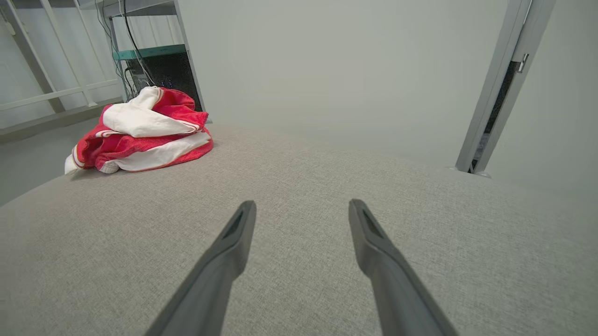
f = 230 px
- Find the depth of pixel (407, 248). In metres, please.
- About 0.204 m
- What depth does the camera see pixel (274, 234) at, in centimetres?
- About 22.7 cm
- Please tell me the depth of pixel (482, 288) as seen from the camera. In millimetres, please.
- About 170 mm
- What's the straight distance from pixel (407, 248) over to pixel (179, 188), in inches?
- About 11.0 in
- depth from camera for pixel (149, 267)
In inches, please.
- About 8.2 in
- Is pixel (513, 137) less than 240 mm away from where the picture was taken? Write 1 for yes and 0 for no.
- 0
